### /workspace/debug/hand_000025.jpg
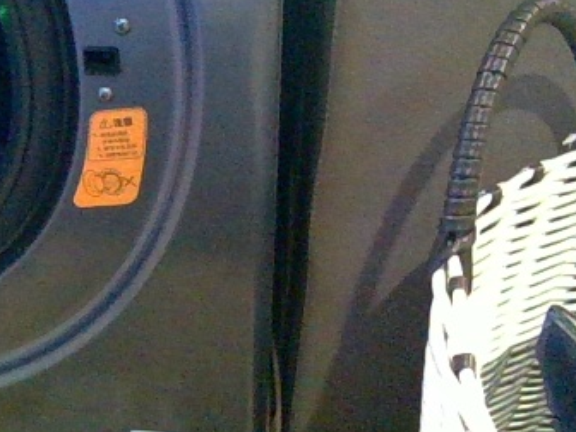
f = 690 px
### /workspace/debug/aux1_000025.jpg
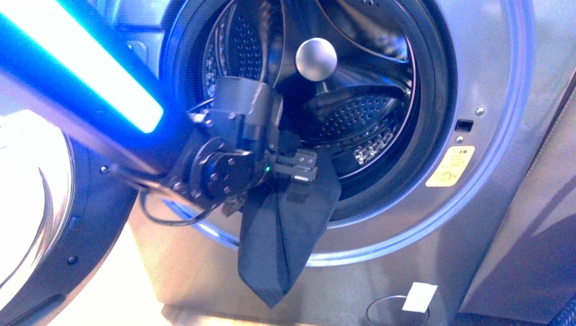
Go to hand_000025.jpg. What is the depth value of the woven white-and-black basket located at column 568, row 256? about 0.386m
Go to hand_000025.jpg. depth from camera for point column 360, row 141 about 0.381m
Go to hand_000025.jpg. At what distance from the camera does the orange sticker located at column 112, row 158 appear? about 0.361m
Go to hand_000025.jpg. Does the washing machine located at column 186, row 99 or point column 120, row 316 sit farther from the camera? point column 120, row 316
